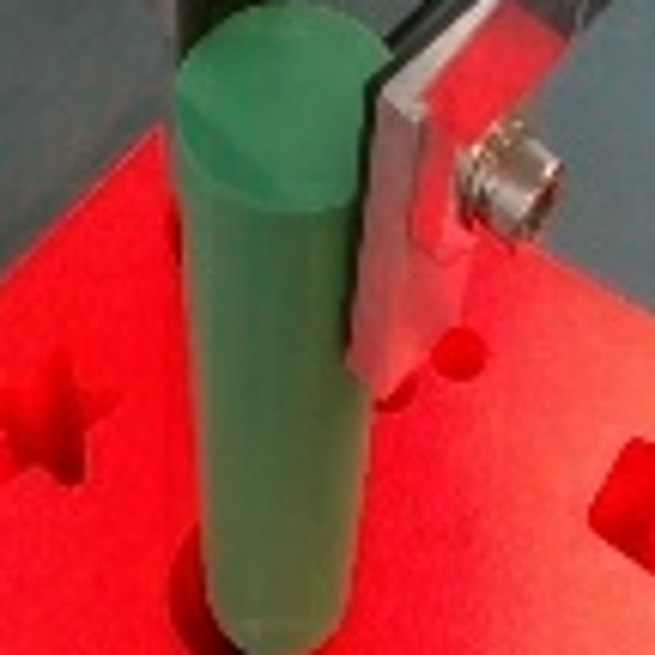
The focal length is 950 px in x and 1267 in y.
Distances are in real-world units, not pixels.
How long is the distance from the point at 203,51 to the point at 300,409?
0.042 metres

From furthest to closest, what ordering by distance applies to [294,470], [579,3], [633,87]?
[633,87] > [294,470] > [579,3]

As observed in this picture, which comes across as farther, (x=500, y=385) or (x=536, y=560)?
(x=500, y=385)

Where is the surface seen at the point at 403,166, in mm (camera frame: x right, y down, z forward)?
(9, -14, 114)

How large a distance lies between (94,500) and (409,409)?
0.080 meters

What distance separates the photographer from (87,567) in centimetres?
21.7

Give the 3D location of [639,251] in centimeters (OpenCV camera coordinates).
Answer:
(10.9, -1.9, 34.7)

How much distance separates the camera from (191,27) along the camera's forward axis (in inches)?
5.40

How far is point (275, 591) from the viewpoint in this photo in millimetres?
175

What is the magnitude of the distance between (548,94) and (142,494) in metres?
0.239

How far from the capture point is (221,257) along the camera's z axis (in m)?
0.130

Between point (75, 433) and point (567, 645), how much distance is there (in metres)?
0.138

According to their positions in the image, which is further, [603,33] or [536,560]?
[603,33]

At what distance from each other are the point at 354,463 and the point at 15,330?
0.133 meters

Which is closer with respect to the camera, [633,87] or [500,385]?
[500,385]

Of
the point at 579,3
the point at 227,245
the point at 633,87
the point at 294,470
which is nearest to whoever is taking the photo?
the point at 579,3

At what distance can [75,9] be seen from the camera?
1.071 feet

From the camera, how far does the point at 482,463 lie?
23.2cm

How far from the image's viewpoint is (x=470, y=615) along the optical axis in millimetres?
210

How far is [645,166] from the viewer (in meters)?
0.372

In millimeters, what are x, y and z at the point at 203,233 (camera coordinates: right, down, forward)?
(-17, -10, 131)

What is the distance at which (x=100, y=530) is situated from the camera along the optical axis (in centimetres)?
22.3
